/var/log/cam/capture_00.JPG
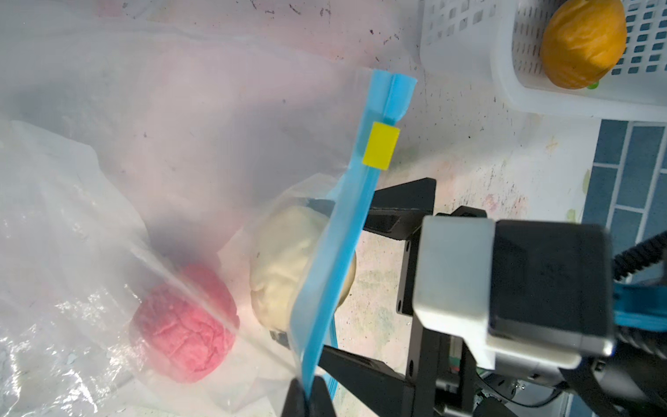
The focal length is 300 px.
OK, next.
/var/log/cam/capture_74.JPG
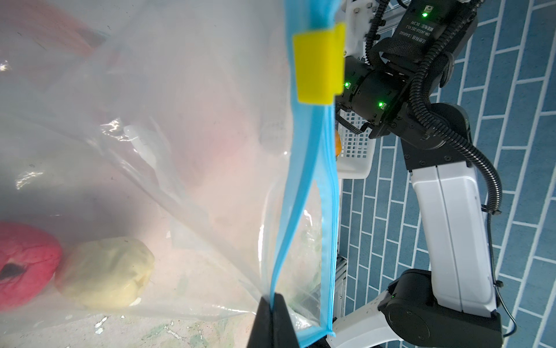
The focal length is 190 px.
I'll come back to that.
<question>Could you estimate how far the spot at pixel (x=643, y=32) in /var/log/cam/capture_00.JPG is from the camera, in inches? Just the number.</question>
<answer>14.8</answer>
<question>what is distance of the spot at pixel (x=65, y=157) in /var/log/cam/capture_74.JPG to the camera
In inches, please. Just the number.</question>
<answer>8.0</answer>
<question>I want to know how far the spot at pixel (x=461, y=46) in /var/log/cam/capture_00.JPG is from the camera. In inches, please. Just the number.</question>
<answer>8.8</answer>
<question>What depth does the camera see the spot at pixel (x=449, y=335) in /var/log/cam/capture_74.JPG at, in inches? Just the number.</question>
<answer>9.3</answer>
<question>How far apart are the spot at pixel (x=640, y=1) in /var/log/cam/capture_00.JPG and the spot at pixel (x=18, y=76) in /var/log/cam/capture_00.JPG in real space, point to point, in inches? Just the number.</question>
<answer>22.7</answer>
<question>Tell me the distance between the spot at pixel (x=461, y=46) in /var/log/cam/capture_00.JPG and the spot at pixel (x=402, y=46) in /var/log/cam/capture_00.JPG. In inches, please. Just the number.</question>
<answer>2.6</answer>
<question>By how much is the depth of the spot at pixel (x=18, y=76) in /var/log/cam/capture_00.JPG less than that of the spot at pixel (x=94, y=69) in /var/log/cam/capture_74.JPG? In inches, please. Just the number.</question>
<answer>2.3</answer>
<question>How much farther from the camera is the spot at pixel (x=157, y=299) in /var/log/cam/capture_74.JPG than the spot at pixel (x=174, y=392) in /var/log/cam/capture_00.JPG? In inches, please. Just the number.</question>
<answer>2.2</answer>
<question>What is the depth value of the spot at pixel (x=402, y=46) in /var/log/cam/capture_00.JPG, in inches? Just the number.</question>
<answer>10.8</answer>
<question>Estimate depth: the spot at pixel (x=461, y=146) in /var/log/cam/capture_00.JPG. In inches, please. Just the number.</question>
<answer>13.6</answer>
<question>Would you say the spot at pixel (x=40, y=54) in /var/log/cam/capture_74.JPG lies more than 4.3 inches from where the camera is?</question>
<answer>yep</answer>
